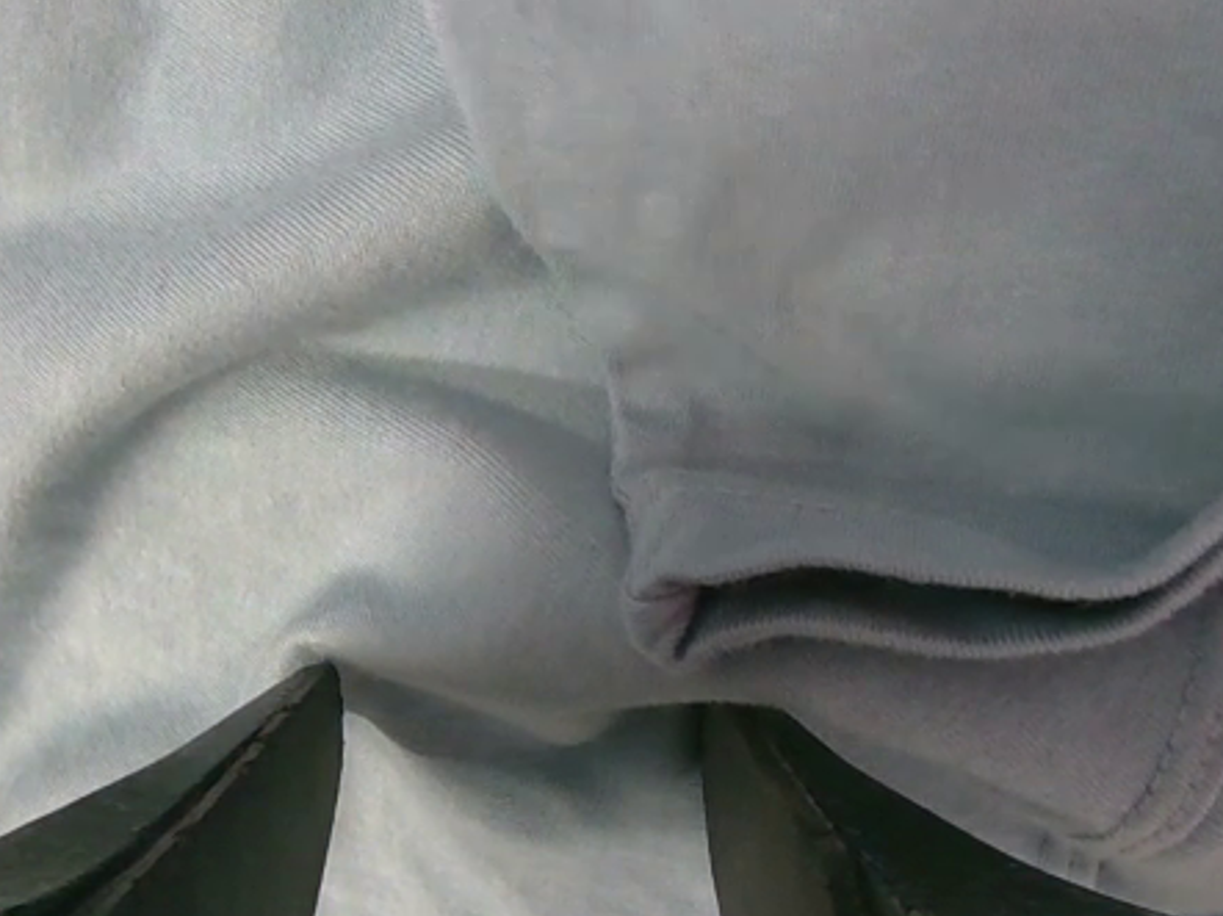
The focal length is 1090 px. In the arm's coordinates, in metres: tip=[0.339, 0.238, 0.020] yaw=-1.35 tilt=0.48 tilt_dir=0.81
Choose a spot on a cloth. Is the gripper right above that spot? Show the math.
Cloth: at (574, 322)
Where the gripper would land: (518, 693)
Offset right in the image: about 0.007 m
Offset up in the image: about 0.052 m
Image right, in the arm's axes = (cos(yaw), sin(yaw)) = (cos(-1.35), sin(-1.35)) = (0.219, -0.976)
Image up, in the arm's axes = (-sin(yaw), cos(yaw)) = (0.976, 0.219)
Move = offset right * image right + offset up * image up = 0.007 * (0.219, -0.976) + 0.052 * (0.976, 0.219) = (0.052, 0.005) m
Goal = tip + move = (0.339, 0.238) + (0.052, 0.005) = (0.391, 0.243) m
Length of the move = sqrt(0.052^2 + 0.005^2) = 0.052 m
Lined up (within 0.02 m)? 0.052 >= 0.02, so no
